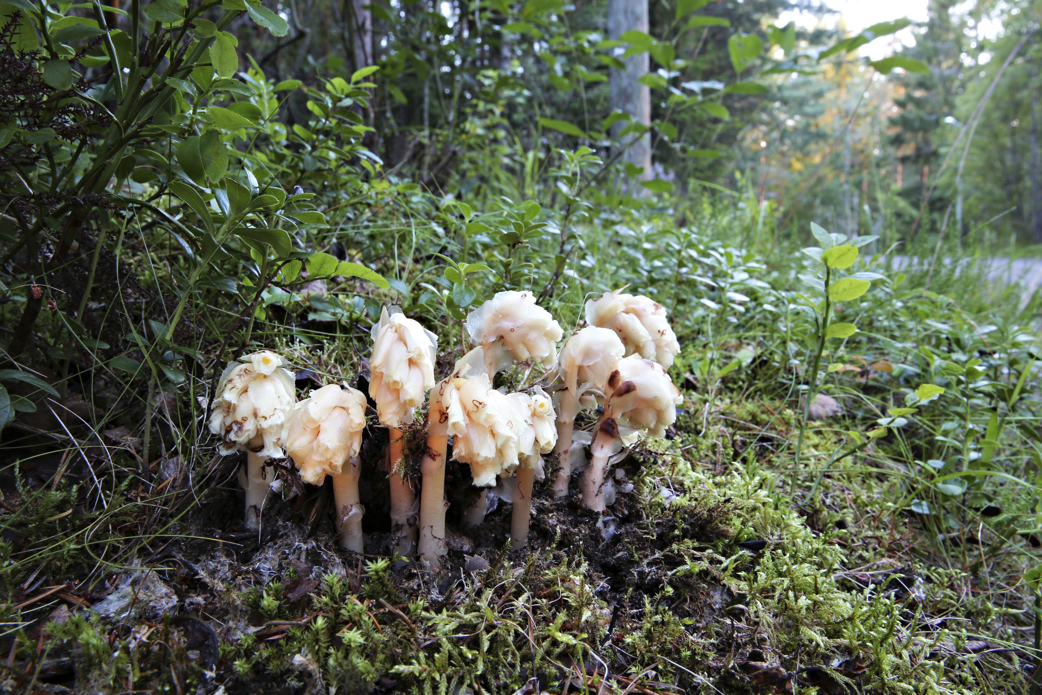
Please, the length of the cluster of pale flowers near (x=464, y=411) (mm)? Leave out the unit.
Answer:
162
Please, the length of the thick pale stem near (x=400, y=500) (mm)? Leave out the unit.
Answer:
49
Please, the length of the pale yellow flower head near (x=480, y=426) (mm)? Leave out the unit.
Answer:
35
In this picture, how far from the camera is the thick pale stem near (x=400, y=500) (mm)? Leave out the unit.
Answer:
240
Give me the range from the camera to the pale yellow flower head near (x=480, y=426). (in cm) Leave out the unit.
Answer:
20.9
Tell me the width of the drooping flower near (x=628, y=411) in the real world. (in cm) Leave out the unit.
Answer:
2.3
